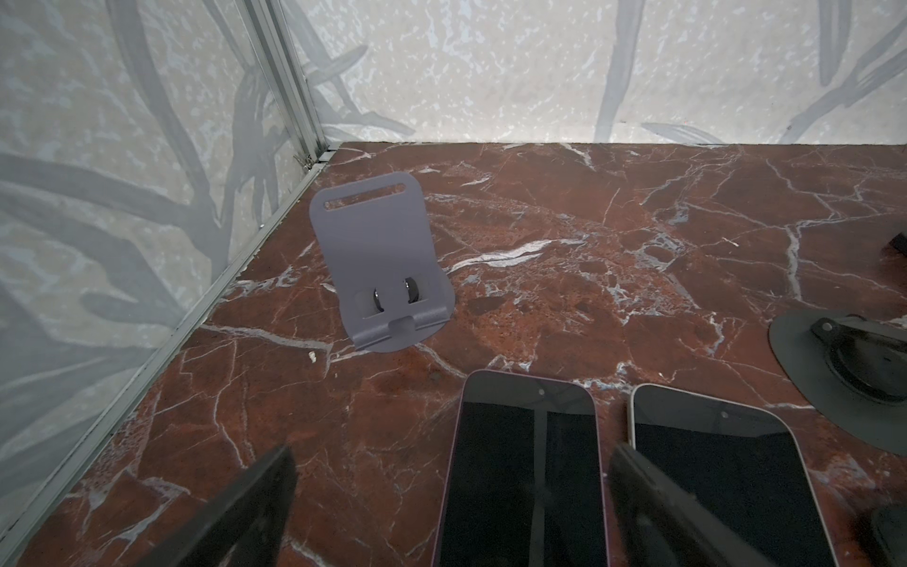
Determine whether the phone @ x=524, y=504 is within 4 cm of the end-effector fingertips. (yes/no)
no
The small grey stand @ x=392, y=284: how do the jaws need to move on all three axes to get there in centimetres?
3.2 cm left, 0.4 cm up, 10.3 cm forward
